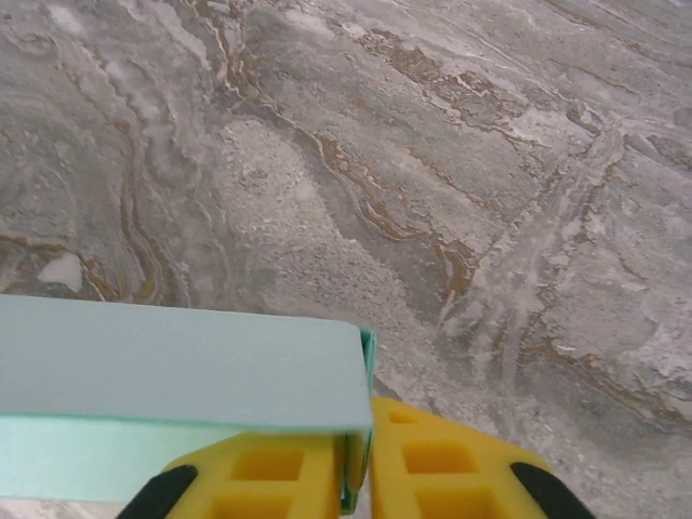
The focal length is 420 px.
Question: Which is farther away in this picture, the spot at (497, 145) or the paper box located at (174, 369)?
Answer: The spot at (497, 145).

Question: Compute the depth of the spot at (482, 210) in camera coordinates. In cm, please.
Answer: 24.3 centimeters.

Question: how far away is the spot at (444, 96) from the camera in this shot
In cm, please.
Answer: 27.4 centimeters.

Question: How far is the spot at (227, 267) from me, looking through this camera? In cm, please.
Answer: 21.5 centimeters.

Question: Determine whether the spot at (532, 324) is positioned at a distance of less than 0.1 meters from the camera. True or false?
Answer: False.

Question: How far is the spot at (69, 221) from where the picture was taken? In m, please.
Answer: 0.217 meters.

